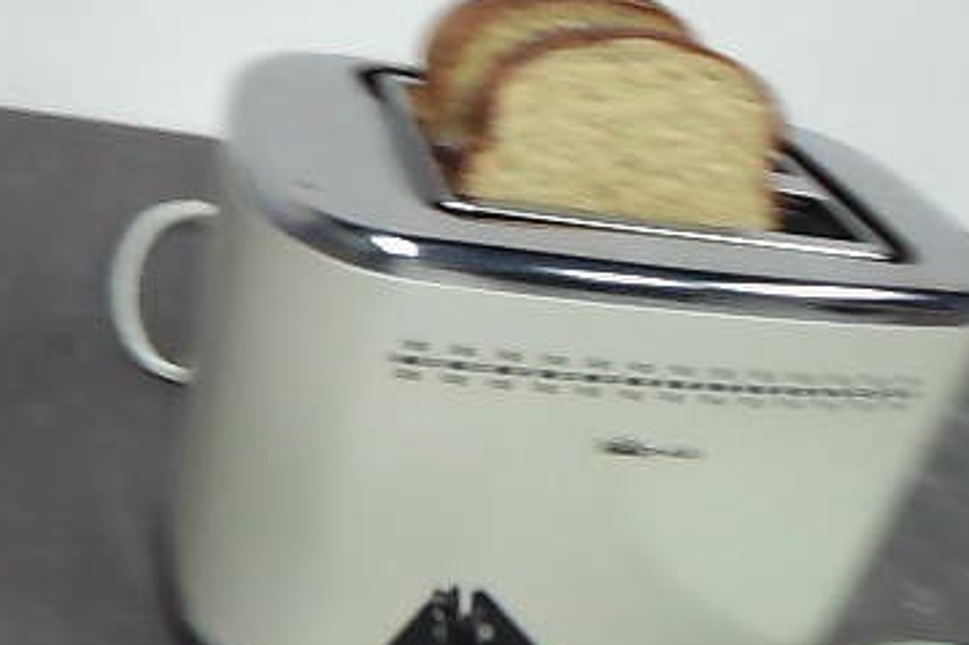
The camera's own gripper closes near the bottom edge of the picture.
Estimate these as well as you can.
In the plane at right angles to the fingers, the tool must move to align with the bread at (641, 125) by 54mm to the right and 16mm up.
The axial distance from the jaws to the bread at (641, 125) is 257mm.
